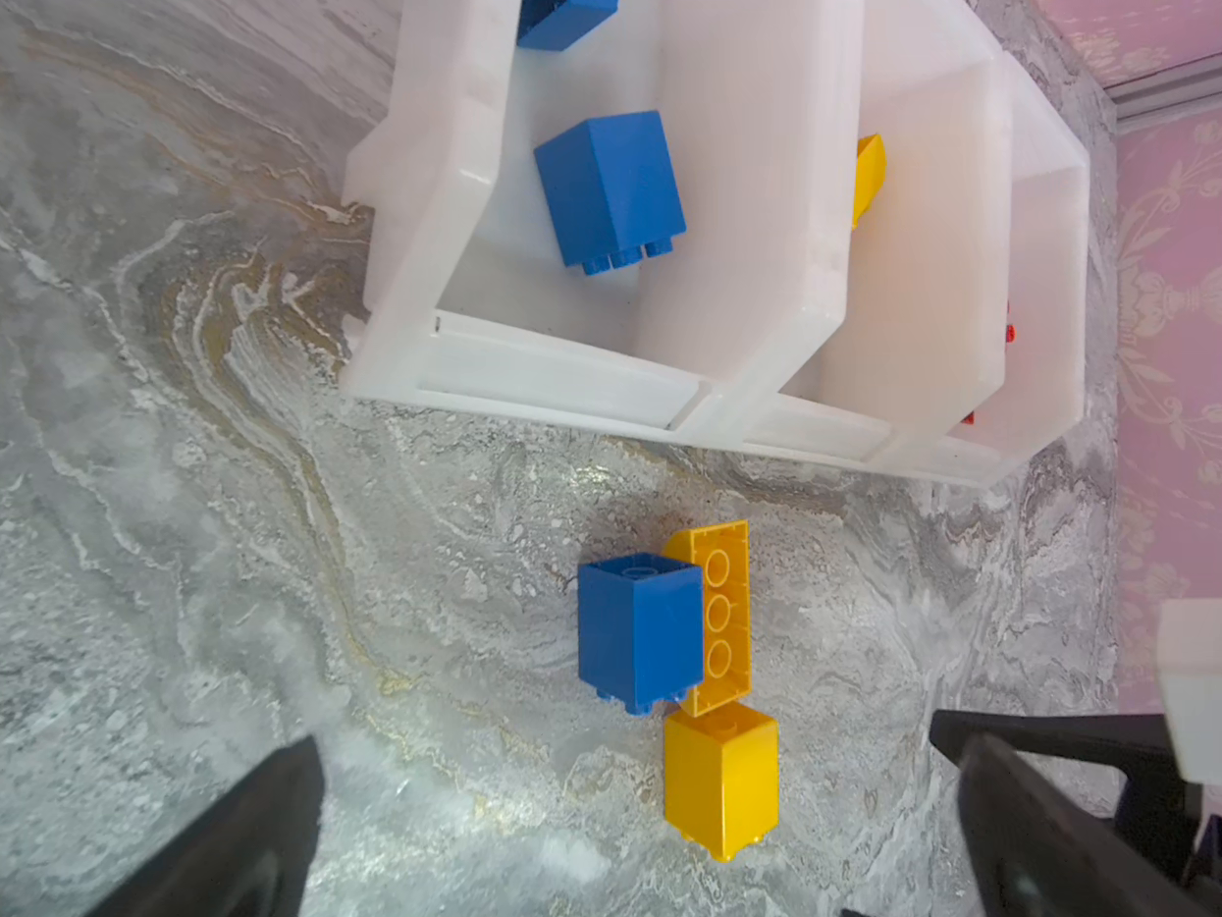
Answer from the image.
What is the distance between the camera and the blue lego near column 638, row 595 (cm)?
~21.4 cm.
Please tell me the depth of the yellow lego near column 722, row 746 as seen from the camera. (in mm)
~238 mm.
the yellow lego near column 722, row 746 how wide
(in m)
~0.043 m.
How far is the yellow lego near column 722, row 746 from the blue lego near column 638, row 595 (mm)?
~70 mm.
